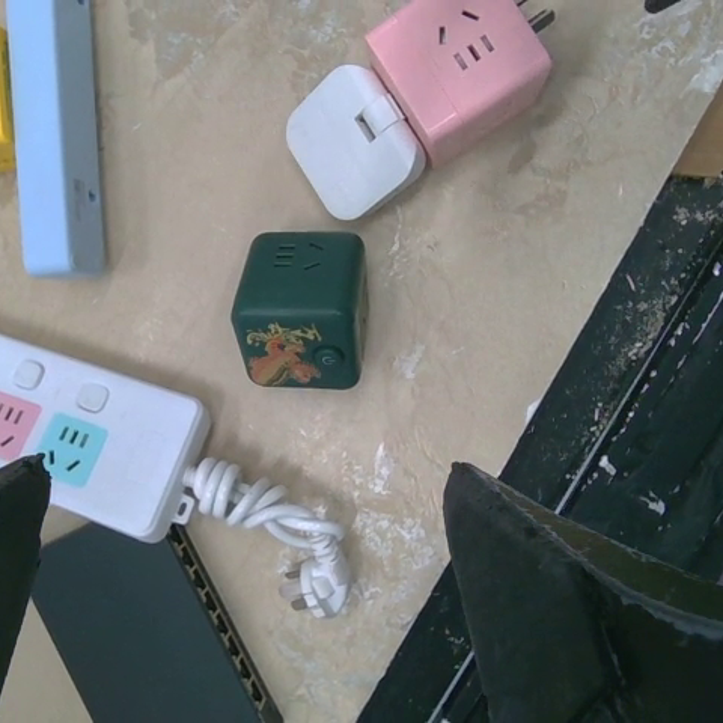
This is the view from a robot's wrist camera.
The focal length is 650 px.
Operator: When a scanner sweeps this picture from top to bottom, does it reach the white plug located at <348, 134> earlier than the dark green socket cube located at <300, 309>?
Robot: yes
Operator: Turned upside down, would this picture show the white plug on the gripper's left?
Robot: yes
